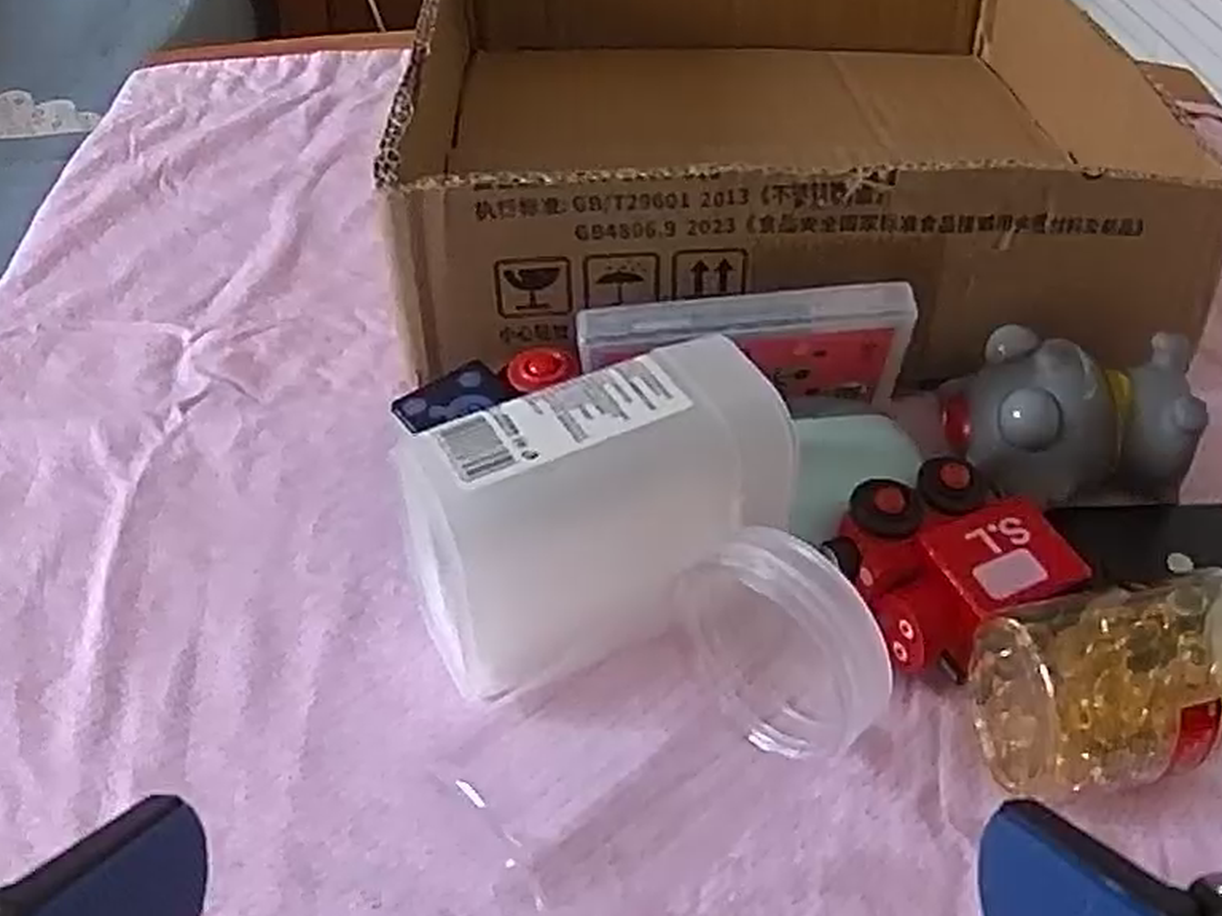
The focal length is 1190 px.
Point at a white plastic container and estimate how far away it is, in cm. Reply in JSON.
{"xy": [560, 516], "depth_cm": 25.0}
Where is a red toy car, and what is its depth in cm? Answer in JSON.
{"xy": [940, 553], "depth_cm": 27.7}
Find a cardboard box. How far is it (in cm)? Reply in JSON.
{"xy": [630, 115], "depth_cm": 46.2}
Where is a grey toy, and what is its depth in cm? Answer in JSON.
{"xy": [1047, 424], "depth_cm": 30.3}
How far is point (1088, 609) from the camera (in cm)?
25.7
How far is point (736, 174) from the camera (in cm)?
30.0
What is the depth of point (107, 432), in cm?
34.7
